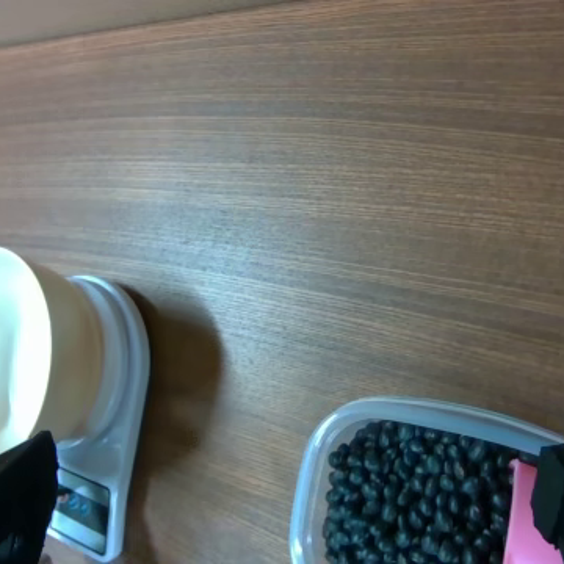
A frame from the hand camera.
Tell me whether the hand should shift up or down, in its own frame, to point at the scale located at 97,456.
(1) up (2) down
(2)
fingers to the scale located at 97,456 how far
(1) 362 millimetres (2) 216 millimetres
(1)
